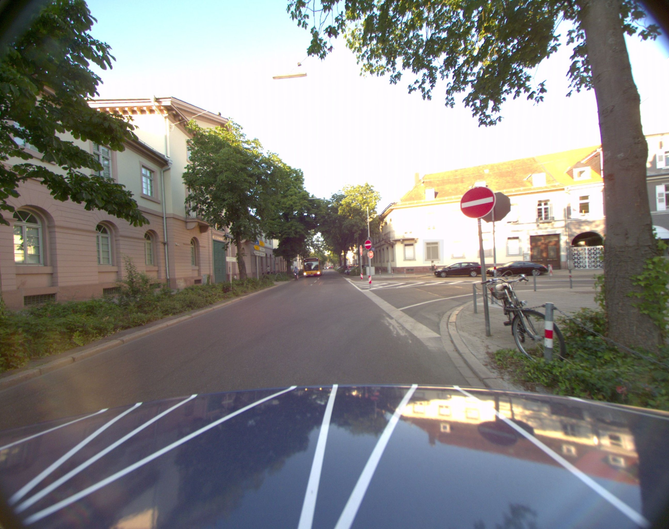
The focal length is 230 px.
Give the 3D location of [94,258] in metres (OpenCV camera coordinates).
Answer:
(-12.11, -0.45, 11.78)

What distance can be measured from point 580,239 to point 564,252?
4981 mm

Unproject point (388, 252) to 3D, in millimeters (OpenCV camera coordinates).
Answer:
(7674, -2173, 34198)

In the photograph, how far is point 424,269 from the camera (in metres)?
28.4

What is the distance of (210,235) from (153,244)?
6338mm

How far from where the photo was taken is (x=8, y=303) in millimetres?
8540

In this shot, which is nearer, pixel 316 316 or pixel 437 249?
pixel 316 316

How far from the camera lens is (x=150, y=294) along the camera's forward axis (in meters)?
9.25

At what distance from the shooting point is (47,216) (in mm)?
9954

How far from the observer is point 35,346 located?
443 centimetres

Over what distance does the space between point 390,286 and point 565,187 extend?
2197 cm

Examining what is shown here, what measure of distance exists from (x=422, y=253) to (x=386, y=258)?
7.26m

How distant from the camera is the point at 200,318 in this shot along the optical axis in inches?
344

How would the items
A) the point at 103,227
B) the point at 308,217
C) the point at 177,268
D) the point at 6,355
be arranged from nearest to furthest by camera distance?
the point at 6,355
the point at 103,227
the point at 177,268
the point at 308,217

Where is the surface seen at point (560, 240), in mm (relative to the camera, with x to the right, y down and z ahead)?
(22914, -2744, 23903)

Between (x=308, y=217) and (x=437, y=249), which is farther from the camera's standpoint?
(x=308, y=217)

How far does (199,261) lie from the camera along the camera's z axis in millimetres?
20310

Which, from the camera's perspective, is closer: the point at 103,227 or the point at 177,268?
the point at 103,227

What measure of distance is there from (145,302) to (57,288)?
6234 mm

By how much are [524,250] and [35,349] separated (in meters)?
33.0

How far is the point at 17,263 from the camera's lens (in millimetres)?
9281

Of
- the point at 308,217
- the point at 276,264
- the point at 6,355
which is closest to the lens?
the point at 6,355

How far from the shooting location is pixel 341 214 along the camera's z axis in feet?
96.6
